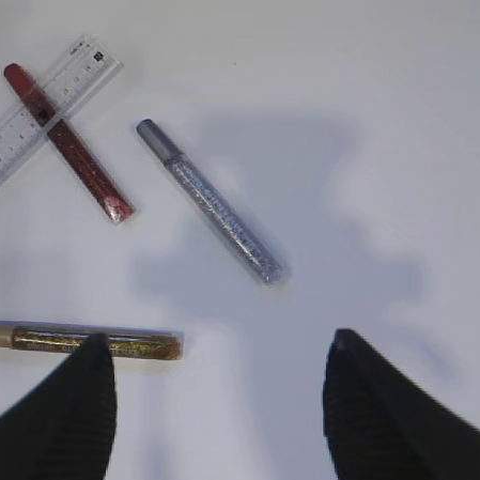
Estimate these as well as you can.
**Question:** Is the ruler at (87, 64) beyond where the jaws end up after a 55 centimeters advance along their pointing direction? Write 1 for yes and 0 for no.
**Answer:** 0

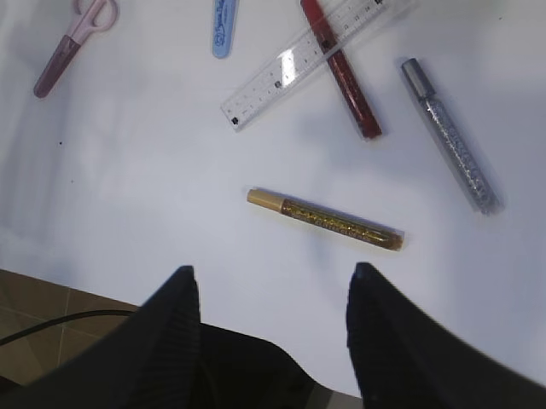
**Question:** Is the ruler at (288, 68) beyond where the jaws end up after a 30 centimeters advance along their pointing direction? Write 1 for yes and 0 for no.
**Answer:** 0

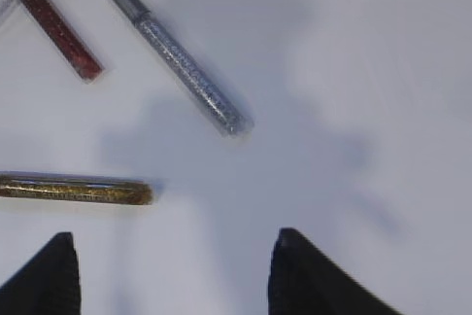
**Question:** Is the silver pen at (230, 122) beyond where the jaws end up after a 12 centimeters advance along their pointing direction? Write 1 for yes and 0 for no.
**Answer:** 1

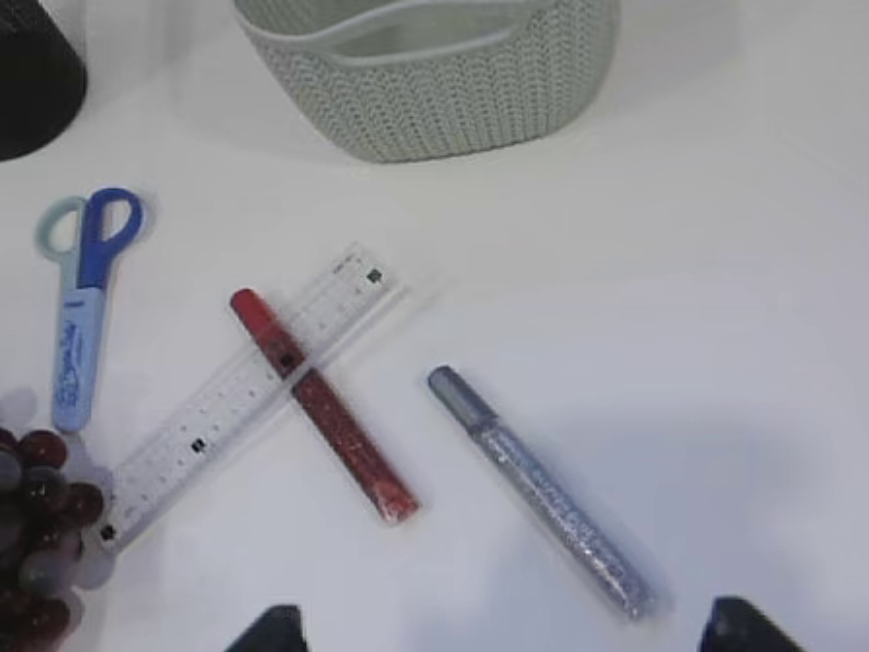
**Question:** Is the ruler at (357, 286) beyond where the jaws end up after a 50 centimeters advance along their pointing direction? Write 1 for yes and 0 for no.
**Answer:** 0

